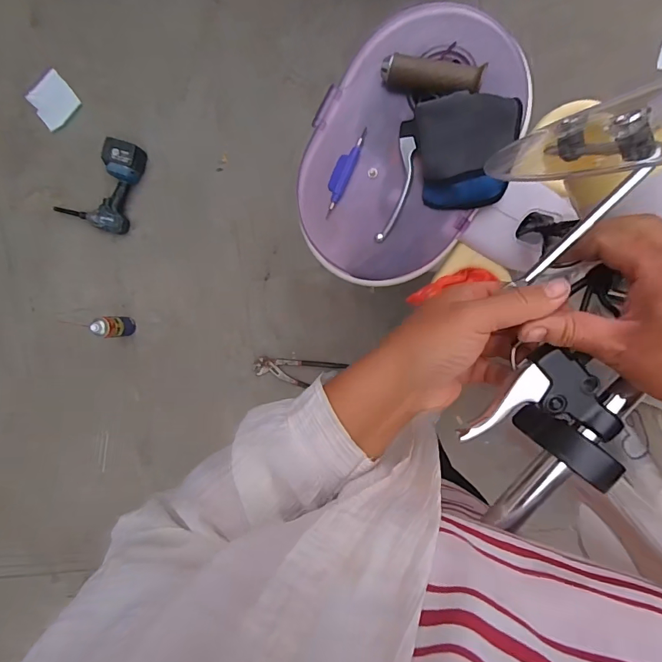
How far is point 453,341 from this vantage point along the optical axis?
0.27m

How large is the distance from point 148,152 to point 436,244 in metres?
1.13

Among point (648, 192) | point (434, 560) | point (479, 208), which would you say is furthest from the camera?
point (479, 208)

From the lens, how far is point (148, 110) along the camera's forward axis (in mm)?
1393

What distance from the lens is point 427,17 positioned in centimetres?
58.9

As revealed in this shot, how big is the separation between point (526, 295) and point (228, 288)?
1.20 metres

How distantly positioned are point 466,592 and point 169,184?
1.46m

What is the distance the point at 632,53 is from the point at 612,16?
126mm

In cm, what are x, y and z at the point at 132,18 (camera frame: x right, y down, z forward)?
(-73.9, -114.4, 158.2)

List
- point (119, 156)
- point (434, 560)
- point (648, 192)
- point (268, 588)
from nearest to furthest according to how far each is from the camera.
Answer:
point (268, 588)
point (434, 560)
point (648, 192)
point (119, 156)

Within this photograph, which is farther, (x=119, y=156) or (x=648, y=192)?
(x=119, y=156)

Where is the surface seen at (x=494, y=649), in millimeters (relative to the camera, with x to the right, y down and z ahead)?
(70, 139, 181)

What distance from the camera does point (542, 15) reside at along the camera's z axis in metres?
1.39

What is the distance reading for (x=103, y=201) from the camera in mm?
1367

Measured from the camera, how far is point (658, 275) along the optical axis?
0.812 ft

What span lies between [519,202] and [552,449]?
431 mm

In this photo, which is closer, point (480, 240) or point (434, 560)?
point (434, 560)

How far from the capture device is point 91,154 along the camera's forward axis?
1.42 meters

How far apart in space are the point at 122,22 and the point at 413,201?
159.7 cm

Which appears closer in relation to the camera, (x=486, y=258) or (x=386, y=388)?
(x=386, y=388)

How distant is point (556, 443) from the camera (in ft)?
0.97

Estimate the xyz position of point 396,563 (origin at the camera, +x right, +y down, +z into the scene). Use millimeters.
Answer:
(32, 119, 210)

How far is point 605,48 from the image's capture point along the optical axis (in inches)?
56.31
